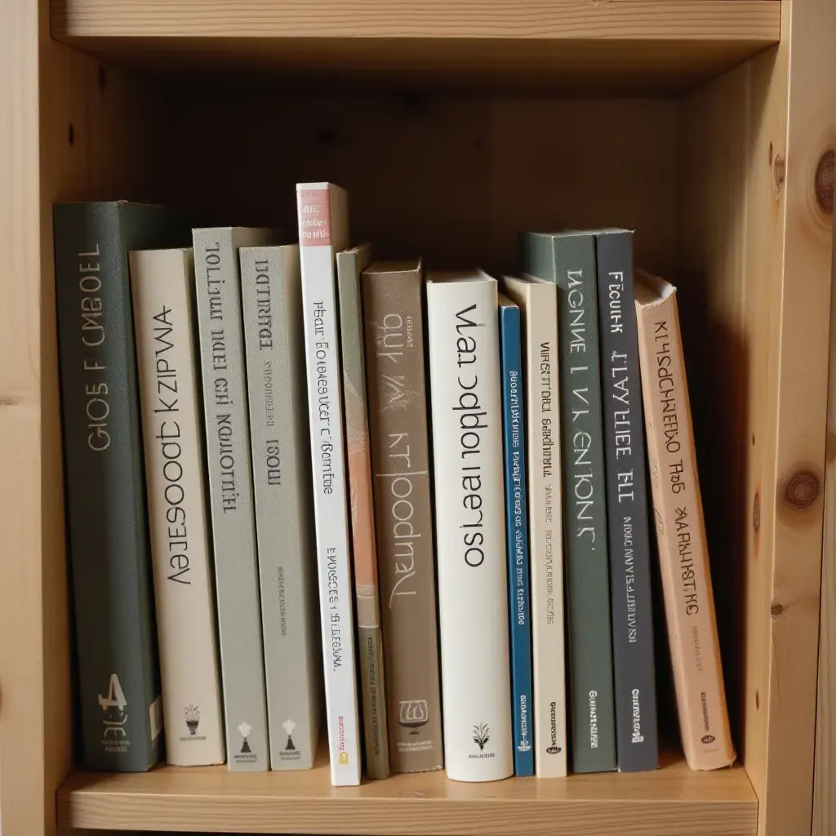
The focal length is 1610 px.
the depth at point (x=251, y=537)? (in m) Its depth is about 0.669 meters.
Does point (x=673, y=131) appear deeper in the image than the taupe brown book at (x=362, y=508)? Yes.
From this vantage point, how far off is the light gray book at (x=230, y=490)? (in m) 0.665 meters from the camera.
